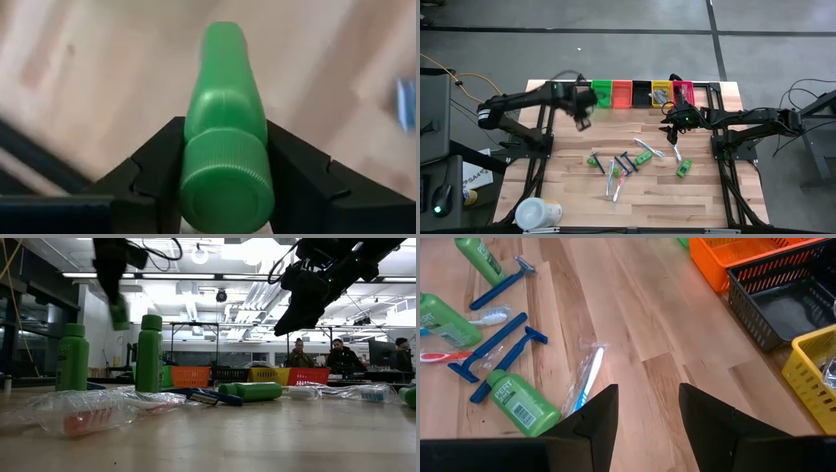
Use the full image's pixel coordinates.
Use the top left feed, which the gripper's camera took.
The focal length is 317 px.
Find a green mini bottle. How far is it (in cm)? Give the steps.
Position in the image: (225, 115)
Edge pixels: (183, 129), (267, 129)
Apparent size = 267 - 183 = 84 px
Physical size ≈ 2.3 cm
Depth = focal length * physical size / apparent size = 317 * 2.3 / 84 = 8.7 cm
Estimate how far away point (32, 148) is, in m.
0.349
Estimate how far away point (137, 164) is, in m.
0.072
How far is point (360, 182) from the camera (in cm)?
6.4
